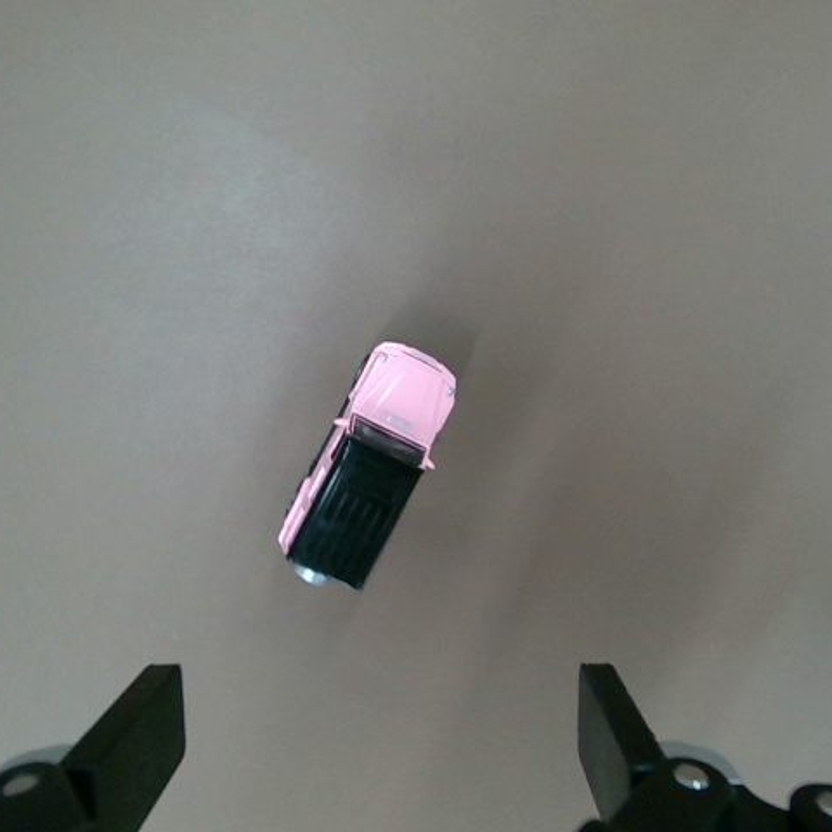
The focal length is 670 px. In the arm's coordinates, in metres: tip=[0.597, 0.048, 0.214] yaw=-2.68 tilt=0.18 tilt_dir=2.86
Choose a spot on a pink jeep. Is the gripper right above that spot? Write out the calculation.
Pink jeep: pixel (375, 455)
Where the gripper would land: (356, 478)
Error right in the picture ≈ 0.010 m
Error up in the picture ≈ 0.011 m
Picture right, in the arm's axes = (cos(yaw), sin(yaw)) = (cos(-2.68), sin(-2.68)) = (-0.895, -0.445)
Picture up, in the arm's axes = (-sin(yaw), cos(yaw)) = (0.445, -0.895)
Move = error right × picture right + error up × picture up = 0.010 × (-0.895, -0.445) + 0.011 × (0.445, -0.895) = (-0.004, -0.014) m
Goal = tip + move = (0.597, 0.048) + (-0.004, -0.014) = (0.593, 0.034) m
Distance to move = √((-0.004)² + (-0.014)²) = 0.015 m
Lined up (within 0.02 m)? 0.015 < 0.02, so yes
